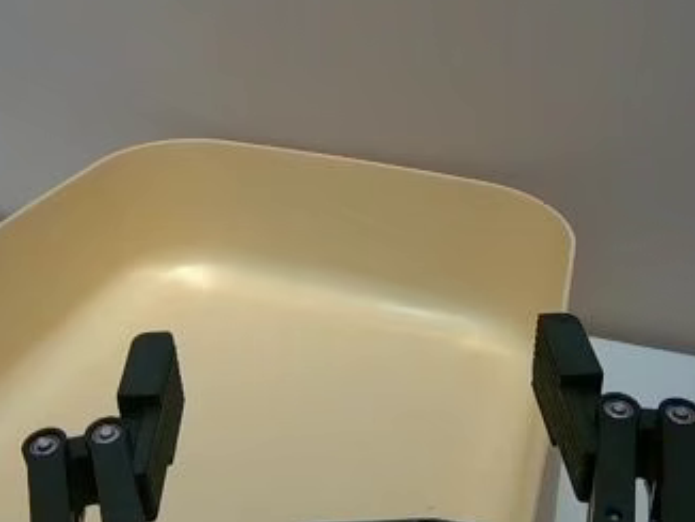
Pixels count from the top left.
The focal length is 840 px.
The nearer to the camera, of point <171, 382> and point <632, 94>, is point <171, 382>.
Measured from the camera, point <480, 224> is 16.8 inches away.
The camera is separated from point <636, 182> by 16.1 inches.
In camera coordinates, point <52, 390> has a depth of 15.8 inches.
In this image, the depth of point <259, 267> is roughly 18.8 inches.
